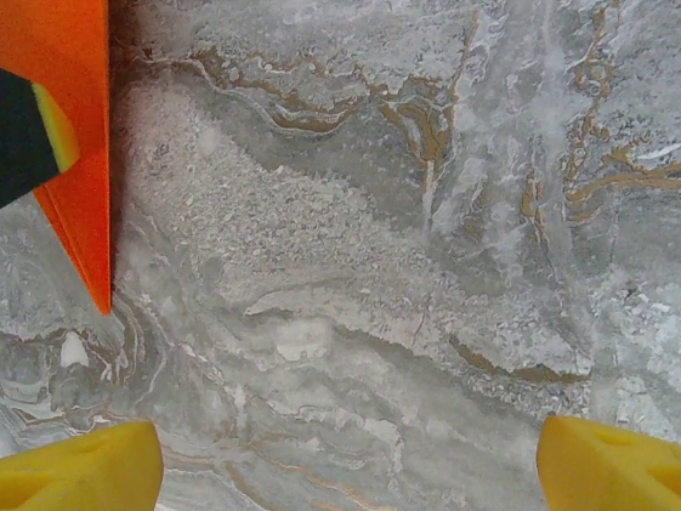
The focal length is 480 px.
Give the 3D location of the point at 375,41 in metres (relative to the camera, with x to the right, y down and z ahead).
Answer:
(0.012, -0.075, 0.167)

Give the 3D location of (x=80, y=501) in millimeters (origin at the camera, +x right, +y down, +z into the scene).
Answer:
(-38, 36, 68)

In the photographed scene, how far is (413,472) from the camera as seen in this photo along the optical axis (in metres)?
0.151

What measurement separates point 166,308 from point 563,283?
157 millimetres

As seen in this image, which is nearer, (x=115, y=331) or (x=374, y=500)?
(x=374, y=500)

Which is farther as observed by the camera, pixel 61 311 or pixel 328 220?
pixel 61 311

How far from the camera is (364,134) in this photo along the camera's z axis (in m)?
0.167

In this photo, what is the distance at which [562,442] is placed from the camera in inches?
3.29

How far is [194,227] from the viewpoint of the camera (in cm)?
20.1

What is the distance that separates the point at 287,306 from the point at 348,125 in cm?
7.0

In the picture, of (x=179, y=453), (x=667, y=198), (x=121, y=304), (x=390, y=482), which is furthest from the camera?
(x=121, y=304)

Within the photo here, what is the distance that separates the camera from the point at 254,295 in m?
0.185

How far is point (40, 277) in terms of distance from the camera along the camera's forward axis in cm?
24.9

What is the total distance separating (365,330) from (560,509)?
86mm

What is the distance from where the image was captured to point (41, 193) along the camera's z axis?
218 millimetres

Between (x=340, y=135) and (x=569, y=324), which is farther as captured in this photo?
(x=340, y=135)

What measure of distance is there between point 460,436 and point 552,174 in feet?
0.276

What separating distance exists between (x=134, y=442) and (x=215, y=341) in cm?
11.0

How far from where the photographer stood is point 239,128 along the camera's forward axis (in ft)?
0.633

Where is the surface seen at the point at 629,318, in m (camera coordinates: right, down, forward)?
(0.078, 0.017, 0.127)

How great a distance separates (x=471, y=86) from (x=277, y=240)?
8.7 cm

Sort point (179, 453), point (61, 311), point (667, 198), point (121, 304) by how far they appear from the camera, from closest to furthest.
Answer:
point (667, 198), point (179, 453), point (121, 304), point (61, 311)

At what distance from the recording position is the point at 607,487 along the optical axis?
7.0cm
